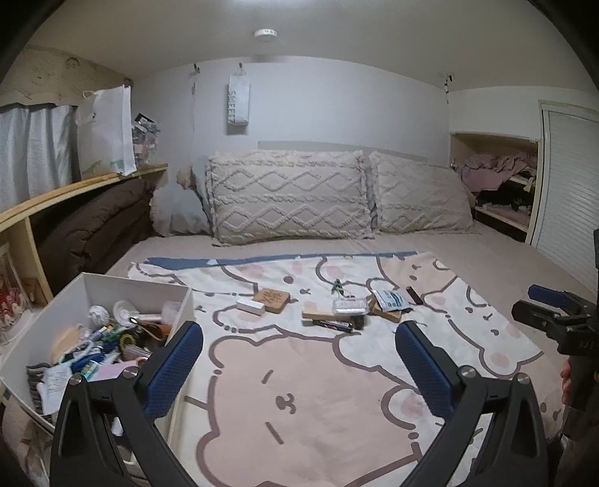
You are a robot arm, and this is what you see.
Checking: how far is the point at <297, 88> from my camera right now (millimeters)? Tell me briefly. Looking through the camera, the point at <297, 88> is about 1070 mm away.
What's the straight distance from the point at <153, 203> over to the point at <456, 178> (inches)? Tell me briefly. Going straight from the point at <153, 203> to the point at <456, 178> covers 62.0 in.
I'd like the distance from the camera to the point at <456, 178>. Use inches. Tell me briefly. The z-distance from the camera to the point at <456, 178> is 41.8 in.
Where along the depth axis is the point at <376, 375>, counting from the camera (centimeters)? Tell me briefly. From the lens, the point at <376, 375> is about 31.8 cm away.
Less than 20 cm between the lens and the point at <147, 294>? No.
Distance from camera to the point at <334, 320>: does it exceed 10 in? Yes.
